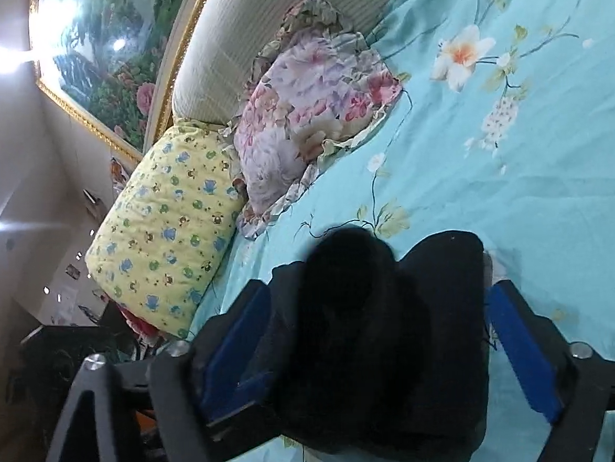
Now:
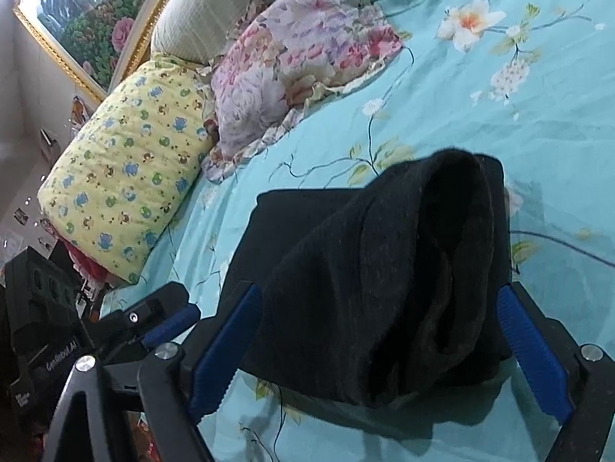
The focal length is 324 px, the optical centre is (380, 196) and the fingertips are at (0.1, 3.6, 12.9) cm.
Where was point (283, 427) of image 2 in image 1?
out of view
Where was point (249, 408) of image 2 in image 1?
[279, 455]
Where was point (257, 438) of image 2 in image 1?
out of view
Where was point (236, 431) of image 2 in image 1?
out of view
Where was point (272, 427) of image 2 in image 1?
out of view
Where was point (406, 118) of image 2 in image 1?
[404, 176]
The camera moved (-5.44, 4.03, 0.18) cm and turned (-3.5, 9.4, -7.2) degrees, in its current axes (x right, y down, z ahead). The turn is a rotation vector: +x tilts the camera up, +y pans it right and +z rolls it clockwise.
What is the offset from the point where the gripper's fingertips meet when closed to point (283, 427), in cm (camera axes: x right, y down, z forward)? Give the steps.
In image 1: out of view, so can't triangulate
Depth ≈ 19.9 cm
Right of the camera ≈ -7.6 cm
Down from the camera ≈ 18.2 cm
From the fingertips = (right, down, depth) − fingertips = (-7.6, 18.2, 19.9) − (0.1, 3.6, 12.9) = (-7.7, 14.6, 7.0) cm
Between the fingers? no
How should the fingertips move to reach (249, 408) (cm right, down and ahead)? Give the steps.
In image 1: (279, 455)
Lens distortion: too large to triangulate
Depth ≈ 22.9 cm
Right of the camera ≈ -11.8 cm
Down from the camera ≈ 19.2 cm
From the fingertips = (right, down, depth) − fingertips = (-11.8, 19.2, 22.9) − (0.1, 3.6, 12.9) = (-11.9, 15.6, 10.0) cm
Between the fingers? no
